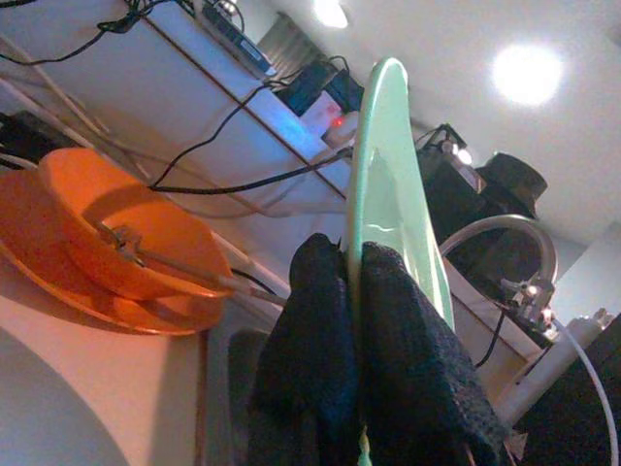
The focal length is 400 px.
How far is the orange plate near (57,291) from me, looking through this camera?
Options: 5.6 centimetres | 15.2 centimetres | 25.1 centimetres | 9.2 centimetres
Answer: 25.1 centimetres
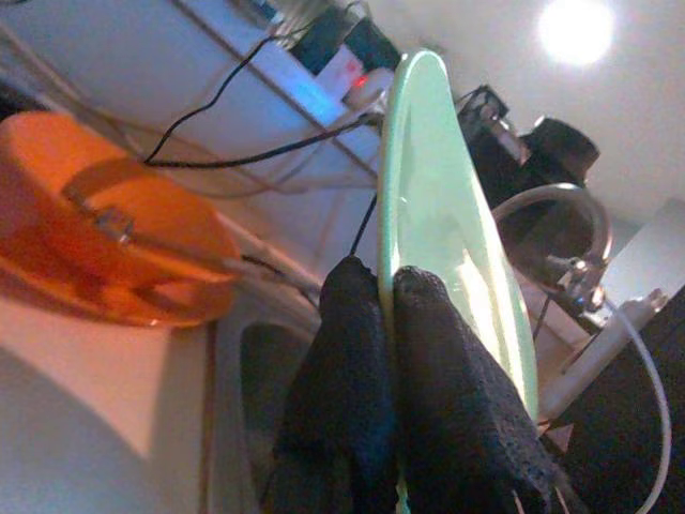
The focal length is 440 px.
How far is the plate near (429,202) from me, looking through this camera?
Options: 27.2 centimetres | 18.3 centimetres
Answer: 18.3 centimetres
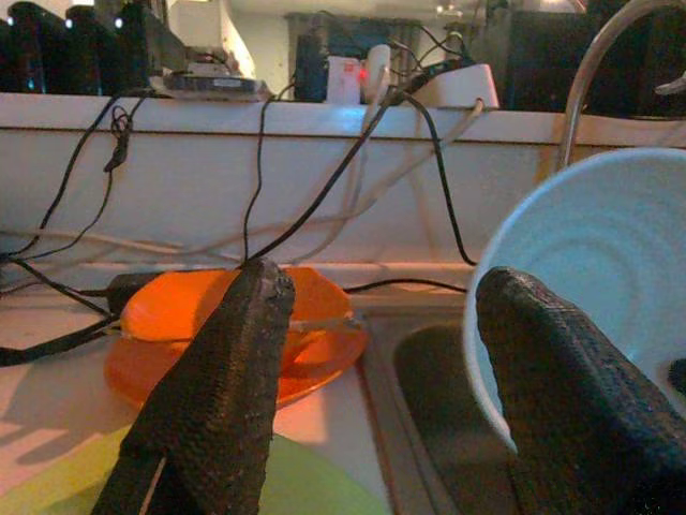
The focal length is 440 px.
How far is the orange plate near (323,359) from me, looking through this camera?
Options: 37.9 centimetres | 69.4 centimetres | 20.7 centimetres
Answer: 37.9 centimetres
